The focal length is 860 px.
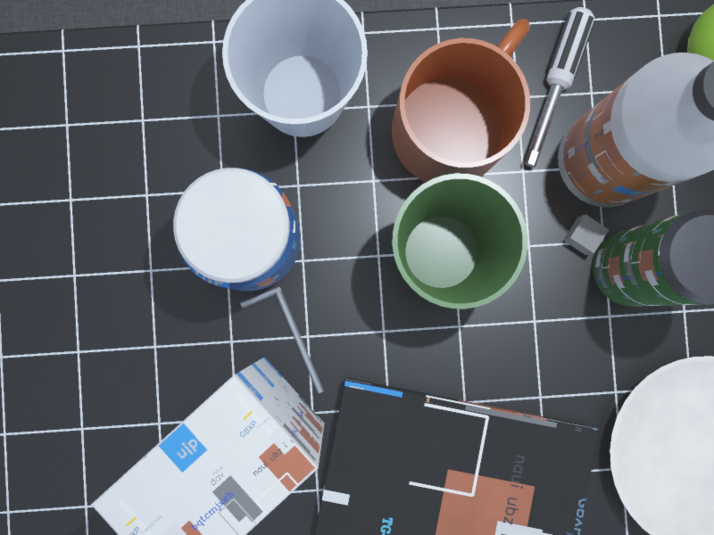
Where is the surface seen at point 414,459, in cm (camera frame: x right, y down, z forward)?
(3.8, 12.8, 57.7)

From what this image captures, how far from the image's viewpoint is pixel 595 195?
22.75 inches

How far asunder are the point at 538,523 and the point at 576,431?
0.07 meters

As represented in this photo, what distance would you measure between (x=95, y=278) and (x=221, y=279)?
0.14 metres

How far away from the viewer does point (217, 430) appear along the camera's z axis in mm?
422

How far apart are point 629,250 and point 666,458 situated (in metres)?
0.16

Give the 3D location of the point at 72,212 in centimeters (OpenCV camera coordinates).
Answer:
(-19.7, -3.8, 60.0)

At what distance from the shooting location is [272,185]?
0.51 m

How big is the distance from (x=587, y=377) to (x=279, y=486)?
269 millimetres

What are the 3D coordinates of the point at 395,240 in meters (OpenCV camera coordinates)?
(0.023, -0.016, 0.505)

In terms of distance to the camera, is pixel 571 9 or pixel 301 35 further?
pixel 571 9

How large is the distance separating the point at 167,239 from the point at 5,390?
0.15m

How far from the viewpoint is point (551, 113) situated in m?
0.60

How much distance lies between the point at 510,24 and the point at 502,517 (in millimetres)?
342

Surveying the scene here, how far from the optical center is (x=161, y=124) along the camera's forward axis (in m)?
0.60

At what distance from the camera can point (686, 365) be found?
1.908 ft

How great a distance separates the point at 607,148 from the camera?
50.3 cm

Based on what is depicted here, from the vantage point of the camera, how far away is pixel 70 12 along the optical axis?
146.7 cm

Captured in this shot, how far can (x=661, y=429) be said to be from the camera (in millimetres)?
596
